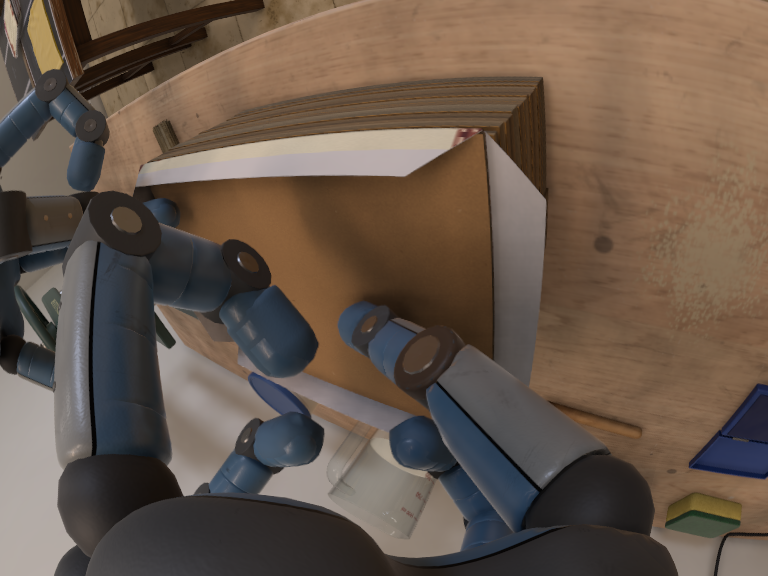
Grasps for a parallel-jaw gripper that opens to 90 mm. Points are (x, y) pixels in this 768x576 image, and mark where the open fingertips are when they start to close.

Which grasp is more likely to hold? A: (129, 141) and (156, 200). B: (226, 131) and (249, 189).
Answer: B

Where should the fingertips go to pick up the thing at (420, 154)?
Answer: [[218, 131], [241, 190]]

